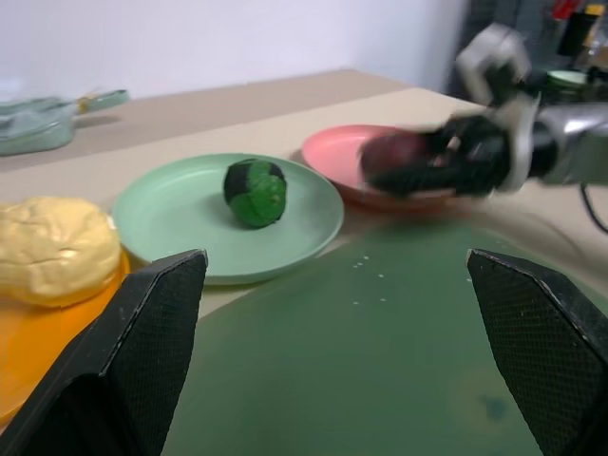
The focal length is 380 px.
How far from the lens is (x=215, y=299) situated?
0.253 metres

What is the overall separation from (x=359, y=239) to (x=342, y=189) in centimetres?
6.2

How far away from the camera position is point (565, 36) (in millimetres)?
1113

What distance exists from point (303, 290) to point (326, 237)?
2.05 inches

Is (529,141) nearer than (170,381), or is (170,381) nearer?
(170,381)

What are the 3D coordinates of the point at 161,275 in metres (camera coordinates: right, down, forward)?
(-0.028, 0.009, 0.075)

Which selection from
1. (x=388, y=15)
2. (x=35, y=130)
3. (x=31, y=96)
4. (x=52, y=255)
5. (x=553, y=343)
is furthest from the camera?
(x=388, y=15)

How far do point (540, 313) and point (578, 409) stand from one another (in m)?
0.017

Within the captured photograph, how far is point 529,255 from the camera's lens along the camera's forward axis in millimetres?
316

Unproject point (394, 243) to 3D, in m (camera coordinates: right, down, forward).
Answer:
(0.076, 0.012, 0.316)

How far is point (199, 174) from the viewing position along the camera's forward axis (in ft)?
1.235

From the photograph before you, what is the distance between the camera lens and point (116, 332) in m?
0.061

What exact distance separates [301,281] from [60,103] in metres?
0.432

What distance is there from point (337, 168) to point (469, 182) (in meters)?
0.166

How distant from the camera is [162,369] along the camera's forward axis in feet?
0.237

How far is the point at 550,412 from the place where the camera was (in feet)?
0.226

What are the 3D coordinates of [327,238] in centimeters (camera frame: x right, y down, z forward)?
(1.8, 0.8, 29.1)

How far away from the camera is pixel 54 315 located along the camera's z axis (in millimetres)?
231

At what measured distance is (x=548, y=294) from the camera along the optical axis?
0.227 feet

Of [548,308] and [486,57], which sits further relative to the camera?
[486,57]

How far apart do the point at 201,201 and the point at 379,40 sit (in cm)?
77.3

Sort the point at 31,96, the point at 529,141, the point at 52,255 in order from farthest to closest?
the point at 31,96, the point at 529,141, the point at 52,255

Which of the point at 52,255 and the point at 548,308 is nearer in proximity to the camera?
the point at 548,308
